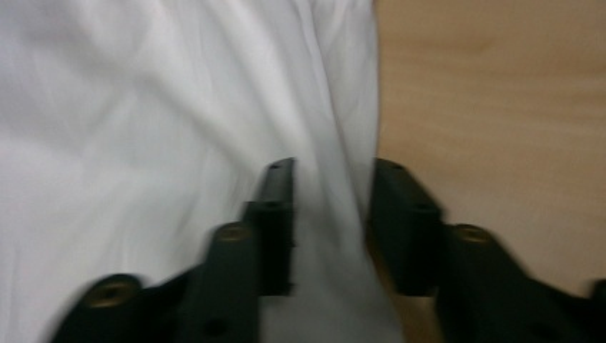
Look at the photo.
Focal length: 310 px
Query: How far back from the lens is the spot at pixel (239, 240)?
Result: Approximately 7.1 cm.
Query: what is distance of the spot at pixel (423, 155) to the camera
Result: Approximately 14.2 cm.
Query: What's the as-the-crow-flies distance from the spot at pixel (239, 240) to the spot at pixel (473, 180)?
Result: Approximately 10.7 cm.
Query: Please compute the straight-line distance between the spot at pixel (423, 155) and the spot at pixel (509, 212).
Result: Approximately 4.1 cm.
Query: Under 30 cm from the camera, the spot at pixel (548, 116)? Reply YES or NO.
Result: YES.
Query: Where along the depth axis is the spot at pixel (439, 129), counting from the camera?
Result: Approximately 14.4 cm.
